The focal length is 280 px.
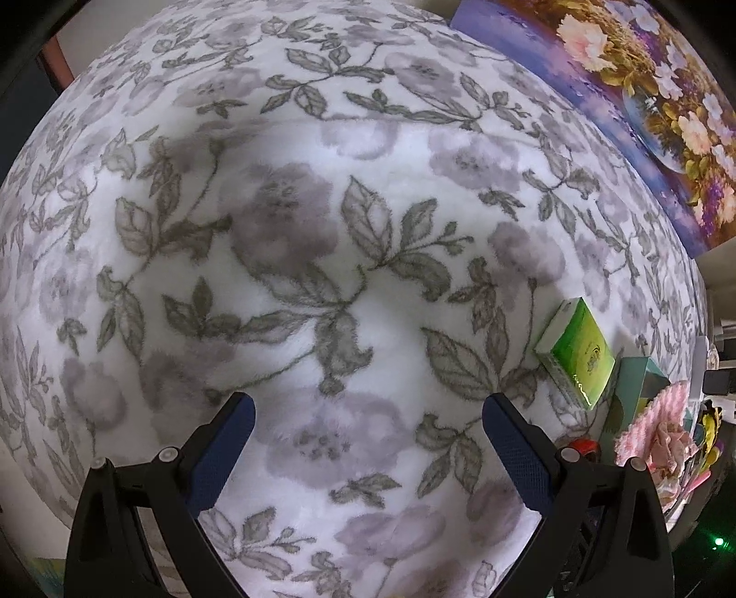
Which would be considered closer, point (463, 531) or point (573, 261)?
point (463, 531)

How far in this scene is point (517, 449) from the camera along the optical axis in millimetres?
78

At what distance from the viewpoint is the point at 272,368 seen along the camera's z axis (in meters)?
0.130

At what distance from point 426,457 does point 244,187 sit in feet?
0.585

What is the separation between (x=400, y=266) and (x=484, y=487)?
14.3 cm

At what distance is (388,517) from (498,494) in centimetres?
7.4

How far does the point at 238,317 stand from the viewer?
0.423 ft

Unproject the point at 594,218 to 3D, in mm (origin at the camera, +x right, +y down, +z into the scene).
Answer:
(207, -89, 183)

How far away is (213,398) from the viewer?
4.82 inches

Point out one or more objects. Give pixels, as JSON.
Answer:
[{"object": "pale green box", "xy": [637, 382]}, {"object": "red tape ring", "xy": [584, 445]}]

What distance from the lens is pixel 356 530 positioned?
126mm

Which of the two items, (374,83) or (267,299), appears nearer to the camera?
(267,299)

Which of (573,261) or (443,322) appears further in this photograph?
(573,261)

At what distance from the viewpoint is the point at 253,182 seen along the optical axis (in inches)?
5.37

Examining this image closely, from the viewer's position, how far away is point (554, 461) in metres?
0.062

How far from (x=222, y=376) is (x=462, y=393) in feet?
0.410

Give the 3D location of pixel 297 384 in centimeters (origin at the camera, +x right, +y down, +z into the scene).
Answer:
(-3.3, 3.3, 13.1)

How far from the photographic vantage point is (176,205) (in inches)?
5.02
